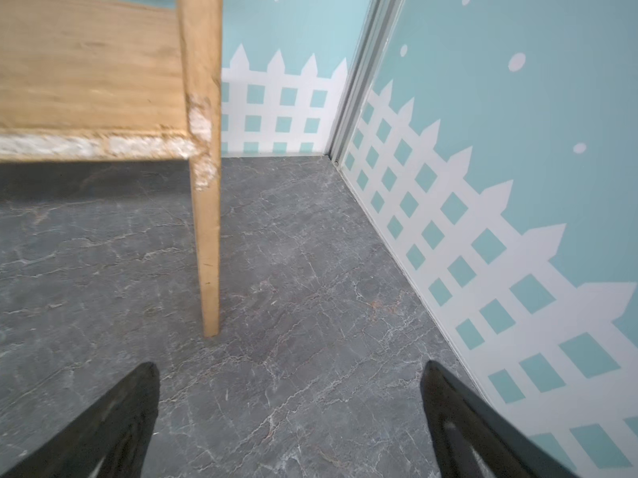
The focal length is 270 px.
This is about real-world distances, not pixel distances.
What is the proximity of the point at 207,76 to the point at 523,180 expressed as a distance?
1.057 feet

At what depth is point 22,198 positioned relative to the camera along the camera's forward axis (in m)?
0.29

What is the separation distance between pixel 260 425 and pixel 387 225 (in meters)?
0.35

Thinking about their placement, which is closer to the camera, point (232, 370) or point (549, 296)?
point (232, 370)

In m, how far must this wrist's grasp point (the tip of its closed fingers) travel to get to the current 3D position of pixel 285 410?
0.18

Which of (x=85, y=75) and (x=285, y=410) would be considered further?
(x=285, y=410)

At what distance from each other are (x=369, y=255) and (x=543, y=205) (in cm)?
19.4

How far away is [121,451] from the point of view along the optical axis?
0.07 metres

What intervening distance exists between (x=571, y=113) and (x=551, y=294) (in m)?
0.16

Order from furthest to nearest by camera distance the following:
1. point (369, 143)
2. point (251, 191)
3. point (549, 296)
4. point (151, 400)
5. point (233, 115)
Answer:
point (369, 143)
point (233, 115)
point (251, 191)
point (549, 296)
point (151, 400)

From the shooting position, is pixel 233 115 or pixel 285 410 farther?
pixel 233 115

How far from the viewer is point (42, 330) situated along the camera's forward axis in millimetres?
224

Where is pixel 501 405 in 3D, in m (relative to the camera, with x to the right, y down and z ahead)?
(0.215, 0.185, 0.353)

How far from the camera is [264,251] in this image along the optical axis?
35.3 cm

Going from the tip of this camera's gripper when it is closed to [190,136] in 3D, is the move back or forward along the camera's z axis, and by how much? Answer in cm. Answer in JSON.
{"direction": "forward", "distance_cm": 1.8}

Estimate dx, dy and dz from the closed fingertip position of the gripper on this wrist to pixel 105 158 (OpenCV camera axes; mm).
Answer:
(-81, -80, 10)

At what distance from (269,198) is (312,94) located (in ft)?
0.68

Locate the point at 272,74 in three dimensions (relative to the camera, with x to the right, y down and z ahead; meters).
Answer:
(-0.078, -0.256, 0.427)

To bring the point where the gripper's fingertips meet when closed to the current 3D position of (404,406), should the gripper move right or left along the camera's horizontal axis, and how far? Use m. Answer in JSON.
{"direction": "right", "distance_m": 0.096}

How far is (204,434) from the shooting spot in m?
0.22

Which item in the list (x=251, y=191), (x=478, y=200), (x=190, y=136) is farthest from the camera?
(x=251, y=191)

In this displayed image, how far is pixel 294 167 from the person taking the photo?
0.49 metres

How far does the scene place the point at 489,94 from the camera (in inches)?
12.40

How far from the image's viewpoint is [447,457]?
0.09 metres

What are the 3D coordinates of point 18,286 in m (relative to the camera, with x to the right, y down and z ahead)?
(-0.303, 0.046, 0.238)

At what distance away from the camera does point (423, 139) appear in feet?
1.31

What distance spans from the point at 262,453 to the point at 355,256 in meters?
0.24
